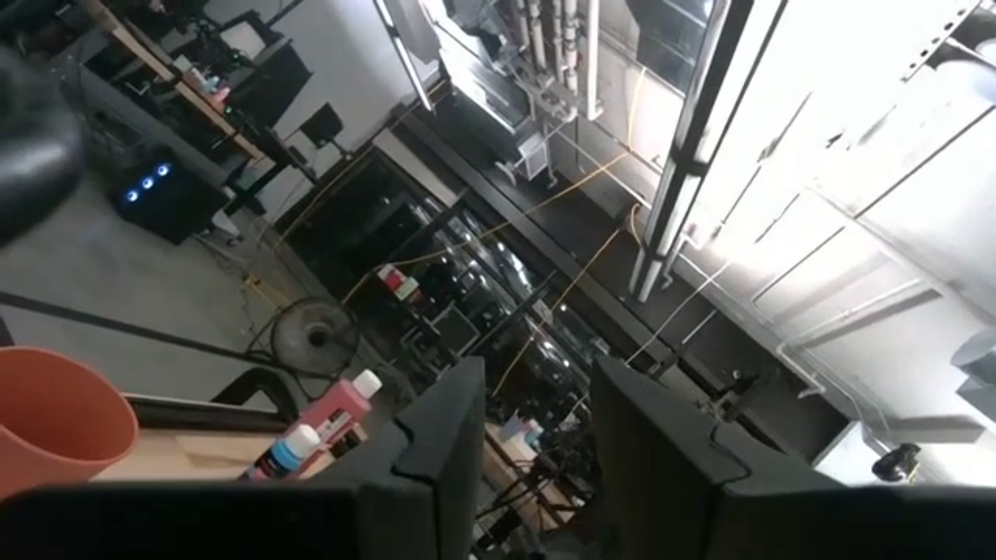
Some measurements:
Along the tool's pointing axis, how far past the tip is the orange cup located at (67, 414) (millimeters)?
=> 134 mm more.
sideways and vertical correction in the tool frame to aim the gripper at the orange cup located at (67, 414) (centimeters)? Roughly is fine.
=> You'd move 25 cm left and 10 cm down.
